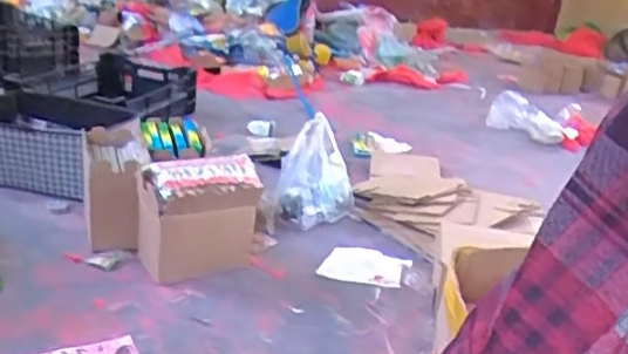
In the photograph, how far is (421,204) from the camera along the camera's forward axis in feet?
6.252

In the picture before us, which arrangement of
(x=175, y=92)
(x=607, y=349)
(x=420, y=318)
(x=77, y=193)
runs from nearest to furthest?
1. (x=607, y=349)
2. (x=420, y=318)
3. (x=77, y=193)
4. (x=175, y=92)

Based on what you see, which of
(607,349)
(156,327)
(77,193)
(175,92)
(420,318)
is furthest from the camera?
(175,92)

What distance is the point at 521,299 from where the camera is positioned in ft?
0.813

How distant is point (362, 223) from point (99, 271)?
71.6 centimetres

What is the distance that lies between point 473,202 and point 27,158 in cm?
123.6

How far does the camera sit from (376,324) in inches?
55.91

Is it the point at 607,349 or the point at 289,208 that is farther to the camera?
the point at 289,208

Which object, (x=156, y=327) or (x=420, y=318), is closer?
(x=156, y=327)

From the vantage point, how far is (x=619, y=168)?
235 millimetres

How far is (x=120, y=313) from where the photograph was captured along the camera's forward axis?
1.348m

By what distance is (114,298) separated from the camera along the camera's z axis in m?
1.391

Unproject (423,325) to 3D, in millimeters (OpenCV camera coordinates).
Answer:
(235, 318, 1438)

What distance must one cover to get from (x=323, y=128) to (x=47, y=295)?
0.832 m

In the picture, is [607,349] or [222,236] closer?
[607,349]

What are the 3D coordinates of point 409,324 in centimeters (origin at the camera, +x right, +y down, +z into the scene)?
(20.4, 31.5, 143.4)

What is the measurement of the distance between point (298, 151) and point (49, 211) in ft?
2.196

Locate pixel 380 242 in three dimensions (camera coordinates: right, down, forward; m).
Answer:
(0.173, 0.170, 1.753)

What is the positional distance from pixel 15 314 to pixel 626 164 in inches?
54.30

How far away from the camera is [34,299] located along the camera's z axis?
1.416 m

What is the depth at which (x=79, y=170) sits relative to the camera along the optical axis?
5.876 ft

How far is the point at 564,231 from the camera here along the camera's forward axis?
0.241 metres

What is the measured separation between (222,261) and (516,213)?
846 millimetres
